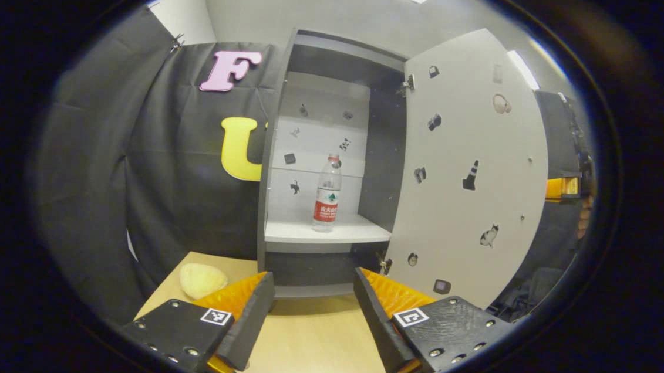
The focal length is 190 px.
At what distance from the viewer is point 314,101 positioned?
68.5cm

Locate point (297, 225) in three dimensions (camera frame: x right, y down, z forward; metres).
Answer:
(-0.102, 0.133, 0.541)

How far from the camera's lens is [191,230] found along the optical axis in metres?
0.704

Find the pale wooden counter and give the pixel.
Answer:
[303,342]

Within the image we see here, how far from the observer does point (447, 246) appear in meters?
0.317

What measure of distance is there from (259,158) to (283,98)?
319 mm

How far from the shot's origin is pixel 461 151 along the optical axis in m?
0.308

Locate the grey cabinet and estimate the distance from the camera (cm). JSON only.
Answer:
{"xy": [327, 49], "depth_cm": 41.5}

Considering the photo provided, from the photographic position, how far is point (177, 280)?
463 mm

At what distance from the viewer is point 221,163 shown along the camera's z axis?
724 millimetres

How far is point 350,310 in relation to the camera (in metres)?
0.552

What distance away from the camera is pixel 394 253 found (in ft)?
1.613

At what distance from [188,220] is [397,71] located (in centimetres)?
112.4

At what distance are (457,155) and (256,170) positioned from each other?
744 millimetres

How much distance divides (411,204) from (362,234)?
16.9 cm

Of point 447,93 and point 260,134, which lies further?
point 260,134

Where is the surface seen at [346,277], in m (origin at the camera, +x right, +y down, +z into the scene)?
(0.059, 0.364, 0.593)

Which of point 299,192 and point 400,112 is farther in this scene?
point 299,192

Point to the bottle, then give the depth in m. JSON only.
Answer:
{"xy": [327, 195], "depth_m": 0.501}

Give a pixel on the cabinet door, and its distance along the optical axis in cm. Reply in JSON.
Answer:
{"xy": [468, 172], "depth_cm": 29.1}

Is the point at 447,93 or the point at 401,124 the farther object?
the point at 401,124
